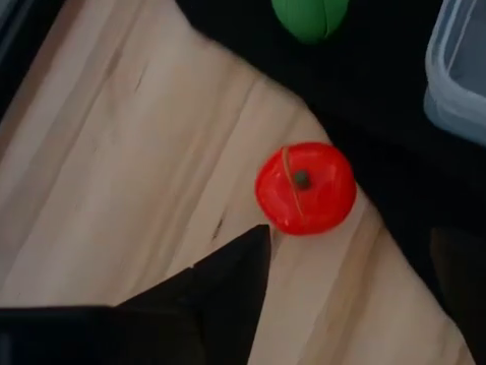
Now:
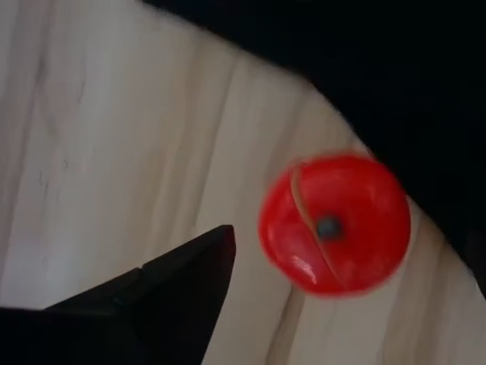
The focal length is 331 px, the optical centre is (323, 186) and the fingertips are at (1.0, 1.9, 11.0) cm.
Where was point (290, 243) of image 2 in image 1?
[275, 193]
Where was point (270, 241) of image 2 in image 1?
[263, 191]
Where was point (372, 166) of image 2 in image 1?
[336, 153]
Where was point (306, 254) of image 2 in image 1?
[284, 201]
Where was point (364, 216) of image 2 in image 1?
[326, 180]
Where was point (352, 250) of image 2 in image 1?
[314, 200]
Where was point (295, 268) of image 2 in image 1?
[275, 212]
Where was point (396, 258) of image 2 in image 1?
[342, 213]
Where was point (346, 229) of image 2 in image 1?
[313, 185]
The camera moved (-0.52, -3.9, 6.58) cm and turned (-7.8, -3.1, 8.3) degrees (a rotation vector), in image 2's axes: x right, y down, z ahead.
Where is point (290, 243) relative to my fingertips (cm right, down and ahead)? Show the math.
In image 1: (275, 193)
Lens distortion: small
Corrected for the turn = (275, 193) rotated by (7.8, 3.1, -8.3) degrees = (291, 154)
Parallax in y = 154 − 243 = -89 px
Pixels from centre = 154 − 186 = -32 px
Depth = (focal length × move down − pixels from centre × move ahead) / parallax = (331 × (-3.9) − (-32) × 6.58) / (-89) = (-1290.9 − (-210.56)) / (-89) = -1080.34 / (-89) = 12.1 cm
Right of the camera = (x − centre x) × depth / focal length = (290 − 323) × 12.1 / 331 = -1.2 cm
Down from the camera = (y − centre y) × depth / focal length = (243 − 186) × 12.1 / 331 = 2.1 cm
Offset = (right, down, depth) − fingertips = (-1.2, 2.1, 12.1) − (1.0, 1.9, 11.0) = (-2.2, 0.2, 1.1) cm
Would closing now pinch that exact spot? maybe
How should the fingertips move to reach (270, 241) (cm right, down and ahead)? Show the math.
In image 1: (263, 191)
Lens distortion: small
Corrected for the turn = (263, 191) rotated by (7.8, 3.1, -8.3) degrees = (279, 153)
Parallax in y = 153 − 241 = -88 px
Pixels from centre = 153 − 186 = -33 px
Depth = (focal length × move down − pixels from centre × move ahead) / parallax = (331 × (-3.9) − (-33) × 6.58) / (-88) = (-1290.9 − (-217.14)) / (-88) = -1073.76 / (-88) = 12.2 cm
Right of the camera = (x − centre x) × depth / focal length = (270 − 323) × 12.2 / 331 = -2.0 cm
Down from the camera = (y − centre y) × depth / focal length = (241 − 186) × 12.2 / 331 = 2.0 cm
Offset = (right, down, depth) − fingertips = (-2.0, 2.0, 12.2) − (1.0, 1.9, 11.0) = (-3.0, 0.1, 1.2) cm
Would closing now pinch that exact spot? maybe
